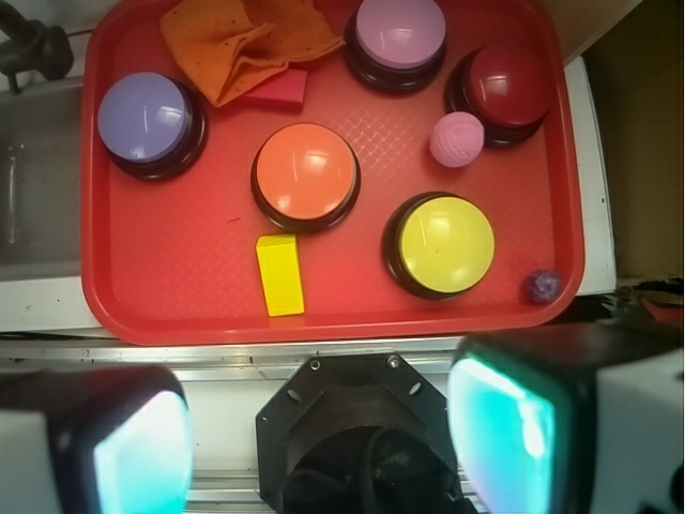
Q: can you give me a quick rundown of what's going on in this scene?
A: a red tray holds several round push buttons in different colours, along with a couple of blocks, two small balls and a crumpled orange cloth. part of a grey sink shows on the left, and the gripper is at the bottom of the view.
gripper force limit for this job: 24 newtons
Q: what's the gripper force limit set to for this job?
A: 24 newtons
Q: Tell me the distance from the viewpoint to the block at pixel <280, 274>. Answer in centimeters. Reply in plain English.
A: The camera sees the block at pixel <280, 274> at a depth of 27.2 centimetres.
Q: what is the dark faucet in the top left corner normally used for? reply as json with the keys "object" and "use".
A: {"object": "faucet", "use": "running water into a sink"}
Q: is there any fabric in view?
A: yes, there's a crumpled piece of cloth near the top.
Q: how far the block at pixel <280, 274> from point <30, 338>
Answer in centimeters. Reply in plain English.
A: The distance of the block at pixel <280, 274> from point <30, 338> is about 23.3 centimetres.
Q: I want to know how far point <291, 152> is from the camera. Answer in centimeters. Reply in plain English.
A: Point <291, 152> has a depth from the camera of 26.2 centimetres.
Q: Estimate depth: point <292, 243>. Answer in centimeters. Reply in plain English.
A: The range from the camera to point <292, 243> is 26.8 centimetres.
